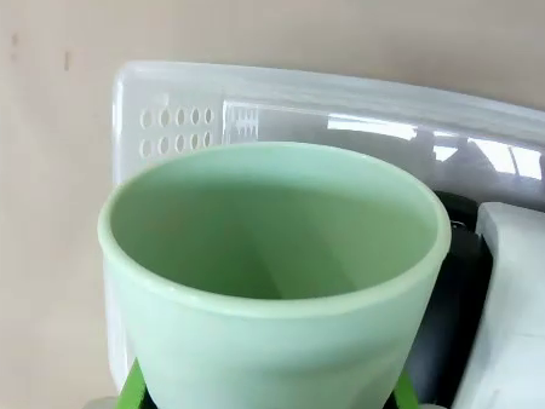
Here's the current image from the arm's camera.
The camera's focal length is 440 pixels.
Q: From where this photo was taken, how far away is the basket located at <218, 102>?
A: Approximately 21.5 cm.
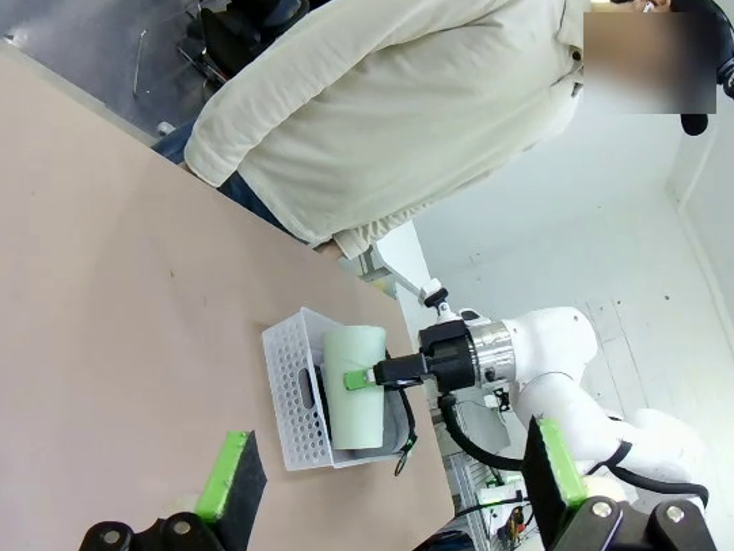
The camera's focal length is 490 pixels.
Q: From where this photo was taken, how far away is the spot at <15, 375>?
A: Approximately 30.4 cm.
